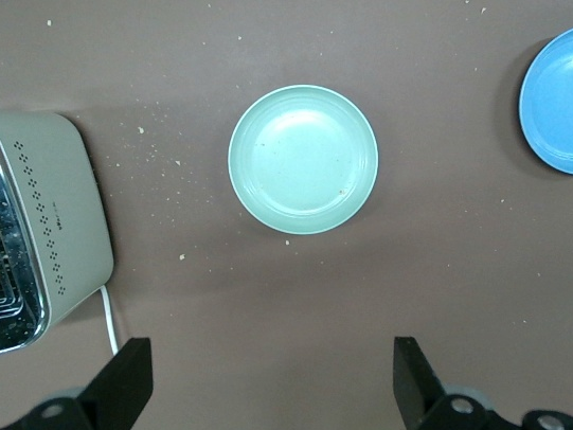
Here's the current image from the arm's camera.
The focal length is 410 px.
| the round pale green plate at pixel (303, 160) approach-axis distance ahead of gripper | 40.2 centimetres |
| the boxy beige toaster approach-axis distance ahead of gripper | 26.5 centimetres |
| offset from gripper axis to the round pale green plate | 1.4 centimetres right, then 6.8 centimetres up |
